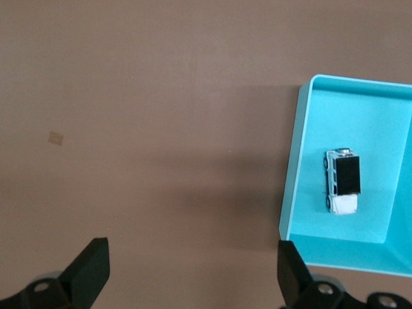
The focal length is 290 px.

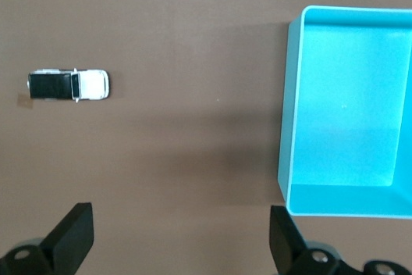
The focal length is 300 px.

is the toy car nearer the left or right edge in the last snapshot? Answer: left
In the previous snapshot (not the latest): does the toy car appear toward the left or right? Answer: right
